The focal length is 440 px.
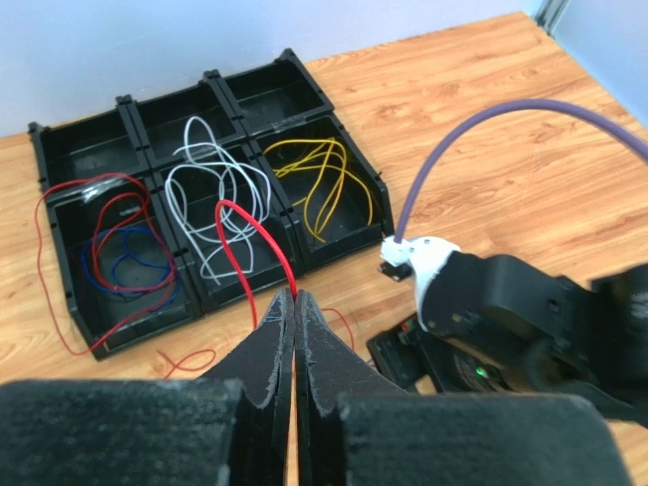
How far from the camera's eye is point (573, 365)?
9.83 inches

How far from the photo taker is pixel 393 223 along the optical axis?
0.530m

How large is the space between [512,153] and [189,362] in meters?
0.533

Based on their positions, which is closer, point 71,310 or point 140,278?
point 71,310

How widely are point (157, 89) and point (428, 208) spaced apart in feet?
1.445

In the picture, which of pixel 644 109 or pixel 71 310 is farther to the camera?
pixel 644 109

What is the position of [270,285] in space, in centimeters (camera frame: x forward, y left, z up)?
(49.6, 6.2, -4.9)

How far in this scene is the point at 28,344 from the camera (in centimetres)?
46.6

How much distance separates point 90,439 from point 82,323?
1.476 feet

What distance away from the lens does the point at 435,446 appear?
3.1cm

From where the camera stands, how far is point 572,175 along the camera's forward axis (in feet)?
2.119

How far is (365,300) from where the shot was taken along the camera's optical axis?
52.5 centimetres

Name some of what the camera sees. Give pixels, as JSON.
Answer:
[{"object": "red cable", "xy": [266, 236]}]

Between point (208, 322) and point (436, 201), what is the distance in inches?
13.33

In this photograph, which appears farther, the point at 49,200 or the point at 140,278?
the point at 140,278

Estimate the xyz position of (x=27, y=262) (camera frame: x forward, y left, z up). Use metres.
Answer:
(0.515, 0.366, -0.025)

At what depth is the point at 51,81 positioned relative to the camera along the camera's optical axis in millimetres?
575

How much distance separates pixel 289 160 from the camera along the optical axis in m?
0.604
